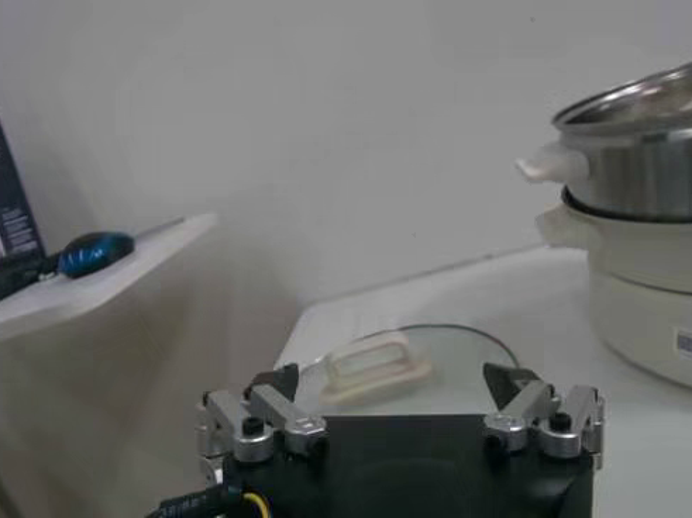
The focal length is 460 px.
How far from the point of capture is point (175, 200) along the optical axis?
79.3 cm

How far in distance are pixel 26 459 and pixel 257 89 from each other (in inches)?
38.22

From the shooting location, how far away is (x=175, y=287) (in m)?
0.85

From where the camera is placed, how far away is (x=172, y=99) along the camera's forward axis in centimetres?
74.1

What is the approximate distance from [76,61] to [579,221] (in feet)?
2.53

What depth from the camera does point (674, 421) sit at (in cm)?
32.9

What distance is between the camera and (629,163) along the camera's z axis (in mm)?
313

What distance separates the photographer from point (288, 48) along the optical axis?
0.69 metres

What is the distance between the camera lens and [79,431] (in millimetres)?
999

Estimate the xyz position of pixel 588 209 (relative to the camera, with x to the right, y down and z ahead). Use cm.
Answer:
(20.2, -4.2, 37.5)

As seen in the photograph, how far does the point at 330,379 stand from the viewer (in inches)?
19.48

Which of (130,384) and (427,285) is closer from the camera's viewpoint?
(427,285)

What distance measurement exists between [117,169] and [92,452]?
631mm

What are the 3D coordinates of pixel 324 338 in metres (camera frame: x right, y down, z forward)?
(-0.029, 0.113, 0.663)

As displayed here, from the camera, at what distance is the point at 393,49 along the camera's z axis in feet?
2.19

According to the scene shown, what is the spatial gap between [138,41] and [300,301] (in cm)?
48.2

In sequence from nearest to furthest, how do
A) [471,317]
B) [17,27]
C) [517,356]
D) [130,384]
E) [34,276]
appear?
1. [517,356]
2. [471,317]
3. [34,276]
4. [17,27]
5. [130,384]

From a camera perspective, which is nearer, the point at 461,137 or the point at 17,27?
the point at 461,137

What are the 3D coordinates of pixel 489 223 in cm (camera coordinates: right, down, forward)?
(22.9, -5.7, 72.6)

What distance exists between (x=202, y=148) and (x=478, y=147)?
1.432ft

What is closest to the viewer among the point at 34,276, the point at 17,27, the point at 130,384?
the point at 34,276

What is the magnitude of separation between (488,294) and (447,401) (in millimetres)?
224

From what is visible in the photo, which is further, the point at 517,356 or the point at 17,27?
the point at 17,27
